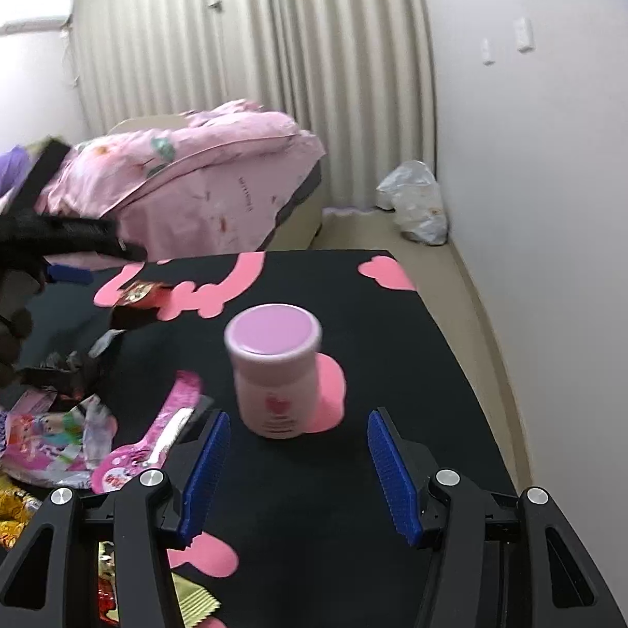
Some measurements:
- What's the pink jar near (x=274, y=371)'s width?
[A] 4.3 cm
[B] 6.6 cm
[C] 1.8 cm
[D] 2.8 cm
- A
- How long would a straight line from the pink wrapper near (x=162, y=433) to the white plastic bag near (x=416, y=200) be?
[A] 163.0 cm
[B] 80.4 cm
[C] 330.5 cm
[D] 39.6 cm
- A
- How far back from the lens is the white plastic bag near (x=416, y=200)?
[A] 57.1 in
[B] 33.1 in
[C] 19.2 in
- A
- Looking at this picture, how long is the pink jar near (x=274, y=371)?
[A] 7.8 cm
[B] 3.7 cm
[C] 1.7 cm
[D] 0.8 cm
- A
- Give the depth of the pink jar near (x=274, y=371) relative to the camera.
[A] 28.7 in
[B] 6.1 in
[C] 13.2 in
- B
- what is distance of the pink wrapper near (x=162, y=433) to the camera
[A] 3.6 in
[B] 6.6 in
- B
